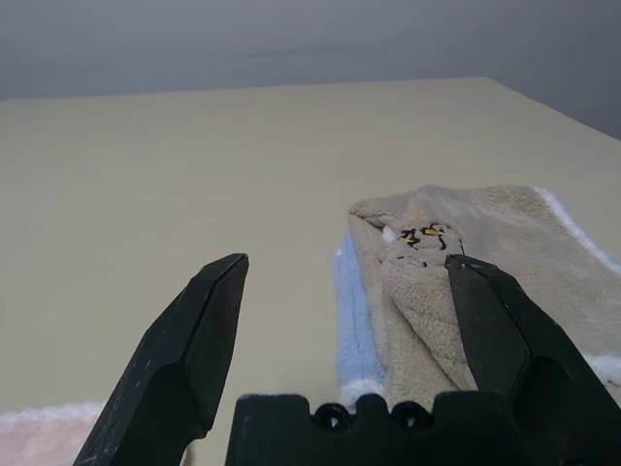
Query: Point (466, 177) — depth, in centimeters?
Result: Roughly 42.2 cm from the viewpoint.
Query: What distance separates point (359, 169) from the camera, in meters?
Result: Estimated at 0.458 m.
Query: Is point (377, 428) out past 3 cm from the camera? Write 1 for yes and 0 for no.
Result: 1
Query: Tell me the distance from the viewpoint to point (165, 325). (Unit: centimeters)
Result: Close to 8.4 cm.
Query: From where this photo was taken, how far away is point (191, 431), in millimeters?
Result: 84 mm.
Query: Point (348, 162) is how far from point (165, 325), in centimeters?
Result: I'd say 41.8 cm.
